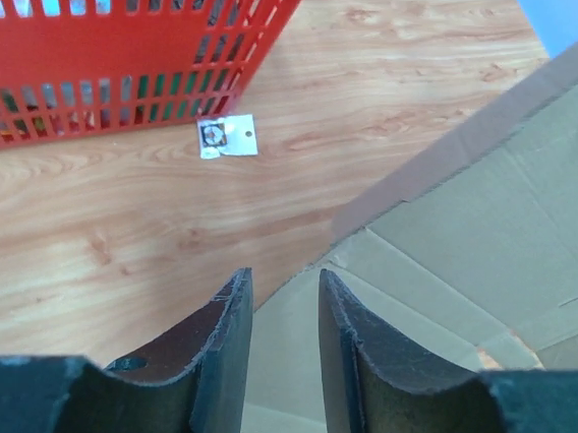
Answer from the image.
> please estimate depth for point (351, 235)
That's 226 mm.
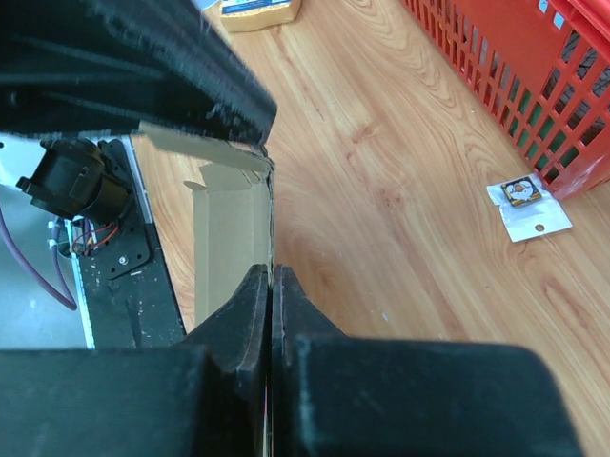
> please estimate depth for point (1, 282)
That's 547 mm.
